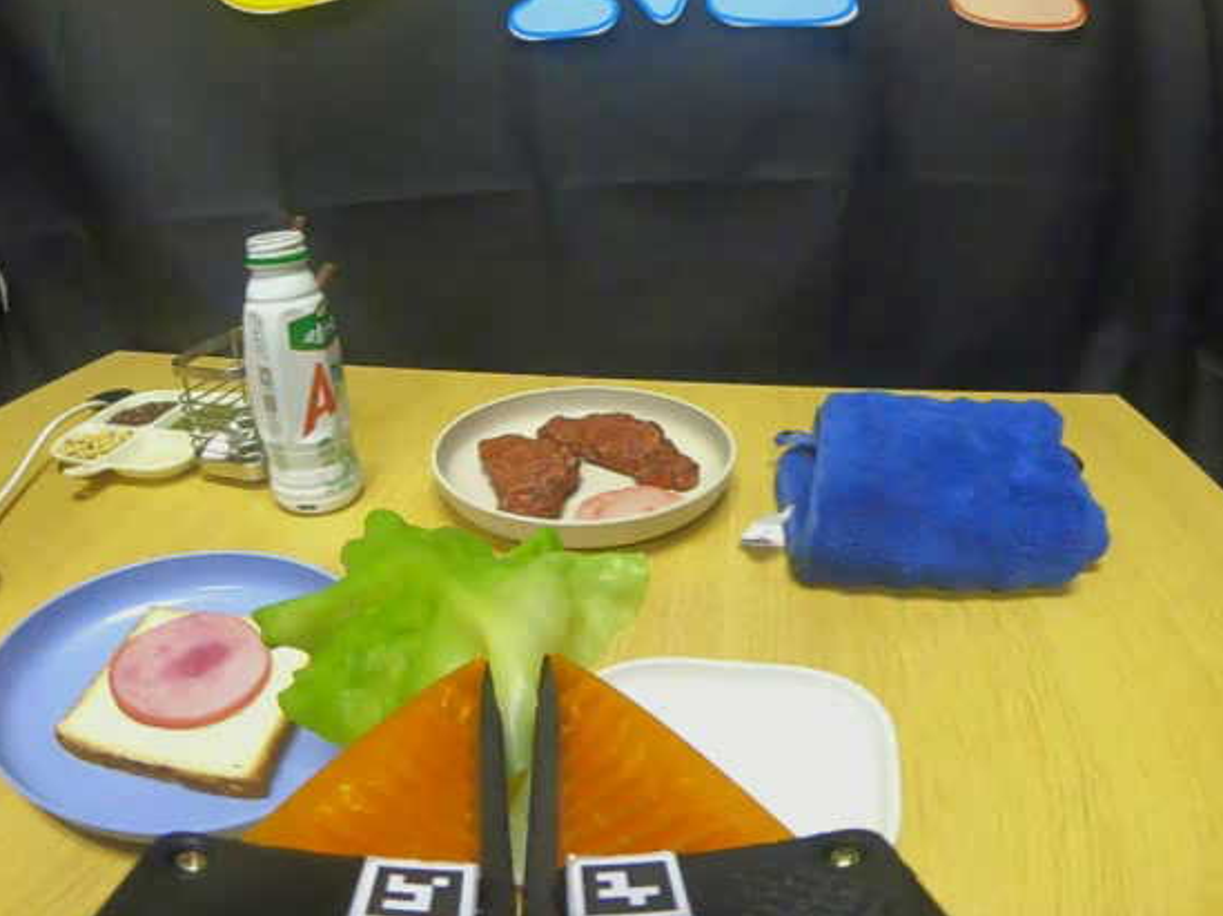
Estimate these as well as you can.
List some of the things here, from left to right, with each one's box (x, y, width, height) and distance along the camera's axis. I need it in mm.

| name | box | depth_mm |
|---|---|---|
| bread slice | [56, 606, 251, 192] | 236 |
| pink ham slice | [107, 613, 165, 116] | 283 |
| white bottle | [243, 230, 118, 285] | 446 |
| white round plate | [432, 386, 303, 164] | 527 |
| brown meat piece | [479, 435, 100, 84] | 482 |
| brown meat piece | [539, 412, 160, 78] | 518 |
| white round plate | [599, 657, 303, 185] | 238 |
| blue towel | [775, 392, 334, 199] | 354 |

